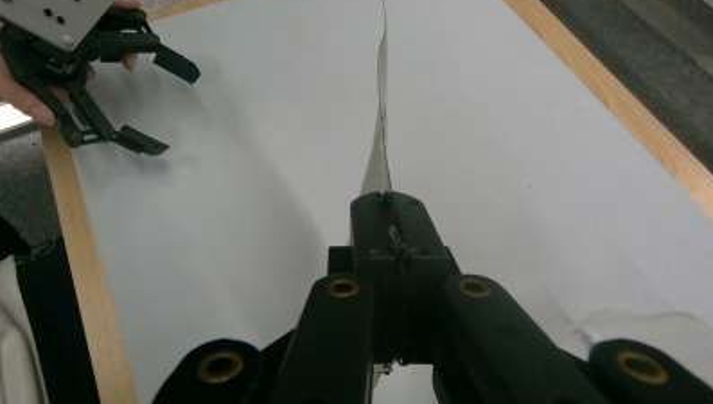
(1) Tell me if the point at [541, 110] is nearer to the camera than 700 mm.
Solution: yep
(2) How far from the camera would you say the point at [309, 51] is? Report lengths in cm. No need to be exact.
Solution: 42 cm
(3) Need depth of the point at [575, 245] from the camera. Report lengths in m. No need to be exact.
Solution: 0.35 m
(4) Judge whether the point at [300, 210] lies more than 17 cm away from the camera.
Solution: yep
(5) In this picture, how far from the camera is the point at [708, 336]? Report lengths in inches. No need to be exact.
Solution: 12 in
